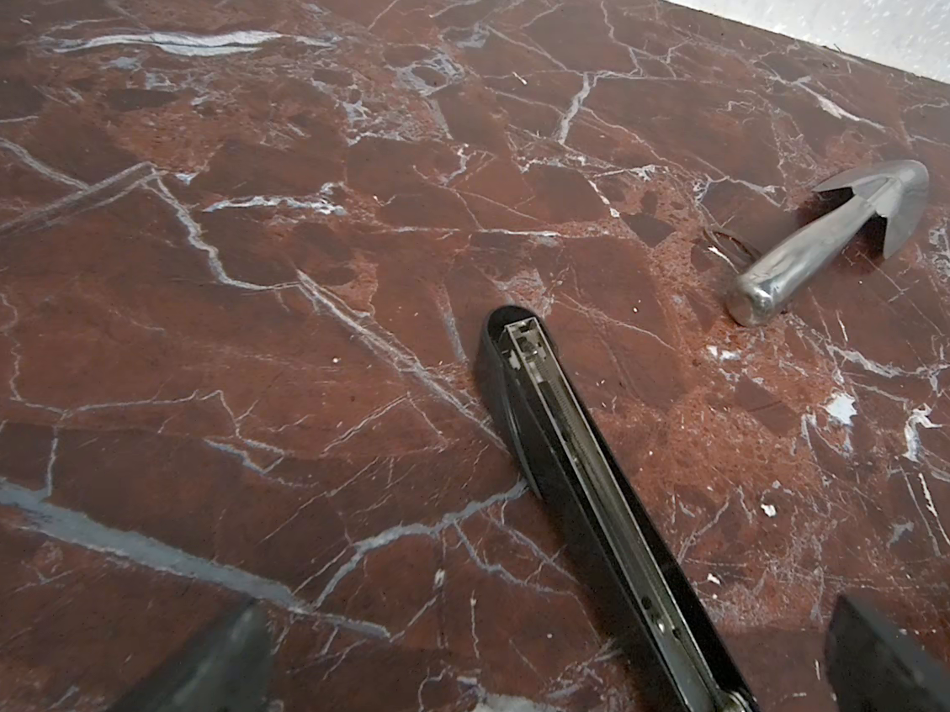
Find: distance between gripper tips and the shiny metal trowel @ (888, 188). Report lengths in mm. 373mm
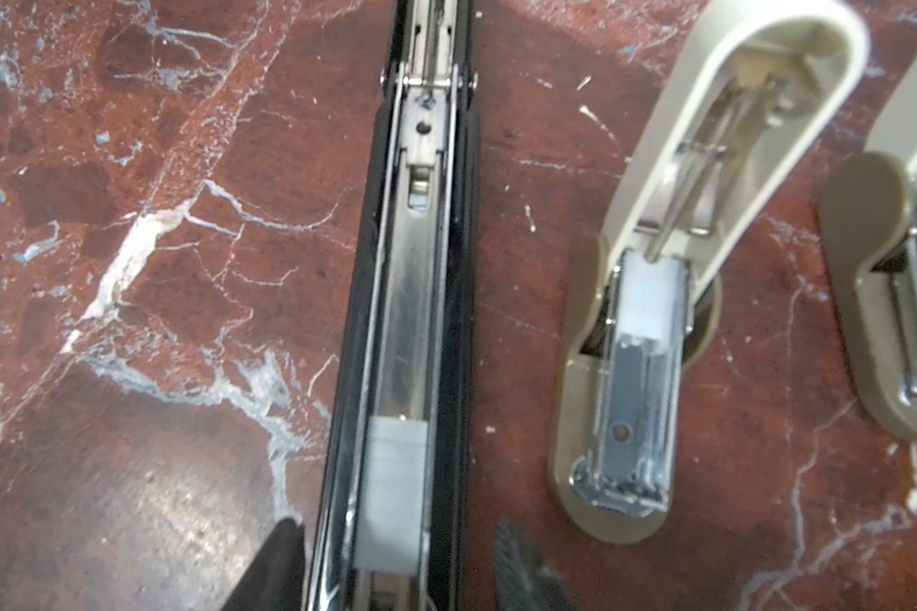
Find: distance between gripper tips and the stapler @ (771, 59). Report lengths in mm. 103mm
